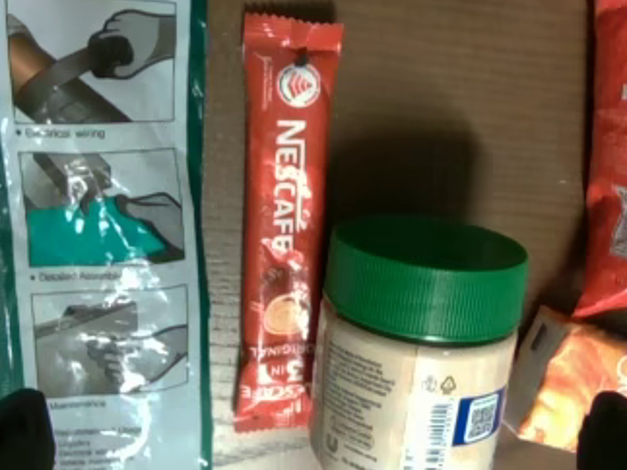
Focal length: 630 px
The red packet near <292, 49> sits 143 millimeters from the gripper's fingertips.
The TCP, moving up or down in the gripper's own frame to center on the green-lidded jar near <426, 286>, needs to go 30 millimeters down.
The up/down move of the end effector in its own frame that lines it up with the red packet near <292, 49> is 25 millimeters up.
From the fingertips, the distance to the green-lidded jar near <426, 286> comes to 94 millimeters.
